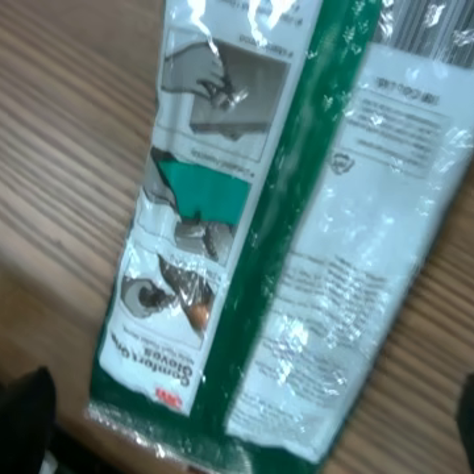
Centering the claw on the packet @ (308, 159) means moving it 2.0 centimeters right and 2.8 centimeters up.
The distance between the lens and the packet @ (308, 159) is 16.9 centimeters.
